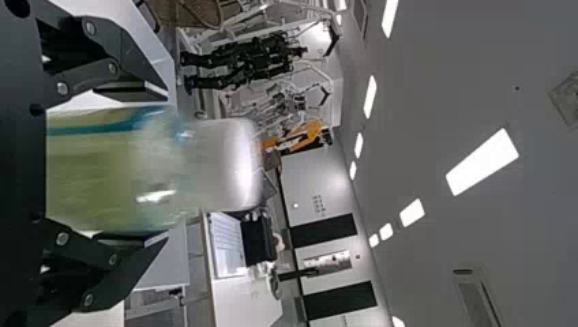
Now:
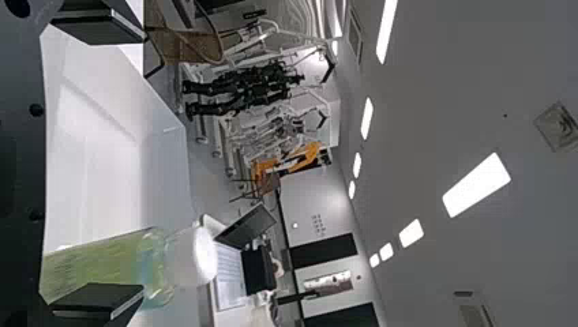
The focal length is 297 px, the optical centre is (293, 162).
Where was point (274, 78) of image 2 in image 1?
[276, 50]
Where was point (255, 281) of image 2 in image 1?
[255, 252]
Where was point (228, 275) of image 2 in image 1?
[227, 244]
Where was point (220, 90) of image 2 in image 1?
[219, 62]
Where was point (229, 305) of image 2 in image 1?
[228, 274]
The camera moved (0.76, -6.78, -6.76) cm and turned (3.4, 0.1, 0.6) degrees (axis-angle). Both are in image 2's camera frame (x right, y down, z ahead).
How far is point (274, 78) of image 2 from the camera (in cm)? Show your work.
Same point in image 1: (276, 50)
Lens distortion: small
Corrected for the turn = (276, 50) rotated by (-3.4, -0.1, -0.6) degrees = (275, 70)
Shift in y = 70 − 78 = -8 px, too small to triangulate
Depth by eye ≈ 321.7 cm
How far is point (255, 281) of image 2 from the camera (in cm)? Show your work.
Same point in image 1: (255, 252)
Lens distortion: small
Corrected for the turn = (255, 252) rotated by (-3.4, -0.1, -0.6) degrees = (255, 272)
Shift in y = 272 − 281 = -9 px, too small to triangulate
Depth by eye ≈ 136.5 cm
